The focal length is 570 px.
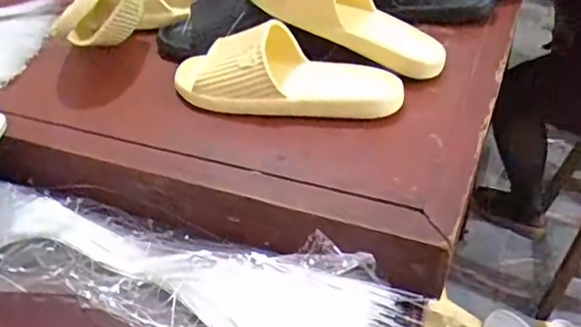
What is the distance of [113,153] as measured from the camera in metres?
0.535

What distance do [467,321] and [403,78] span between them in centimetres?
88.7

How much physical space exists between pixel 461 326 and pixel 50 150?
104.7 cm

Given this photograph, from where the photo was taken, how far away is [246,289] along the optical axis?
1.517 feet

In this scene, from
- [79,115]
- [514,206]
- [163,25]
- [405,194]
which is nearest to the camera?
[405,194]

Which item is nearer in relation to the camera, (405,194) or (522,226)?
(405,194)

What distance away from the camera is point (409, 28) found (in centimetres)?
65.2

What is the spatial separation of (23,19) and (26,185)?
1.014 ft

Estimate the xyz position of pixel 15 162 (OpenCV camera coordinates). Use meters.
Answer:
(-0.278, -0.001, 0.572)

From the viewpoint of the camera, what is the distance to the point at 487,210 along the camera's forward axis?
1.638m

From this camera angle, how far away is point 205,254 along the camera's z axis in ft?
1.623

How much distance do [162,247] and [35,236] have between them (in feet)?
0.401

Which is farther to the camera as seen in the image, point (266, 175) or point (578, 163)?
point (578, 163)

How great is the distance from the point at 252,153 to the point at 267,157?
0.046ft

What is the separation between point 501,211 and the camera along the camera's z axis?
163.6cm

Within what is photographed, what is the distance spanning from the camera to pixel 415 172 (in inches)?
19.64

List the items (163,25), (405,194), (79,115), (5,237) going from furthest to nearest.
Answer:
(163,25) → (79,115) → (5,237) → (405,194)

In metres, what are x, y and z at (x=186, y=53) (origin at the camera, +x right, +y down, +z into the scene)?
(-0.121, -0.128, 0.662)

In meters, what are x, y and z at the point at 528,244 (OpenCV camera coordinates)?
(0.680, 0.231, 1.620)

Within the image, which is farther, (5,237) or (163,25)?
(163,25)

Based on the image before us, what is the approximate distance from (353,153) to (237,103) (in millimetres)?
130

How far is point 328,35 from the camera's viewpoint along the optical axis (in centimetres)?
63.6

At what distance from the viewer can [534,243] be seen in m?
1.622
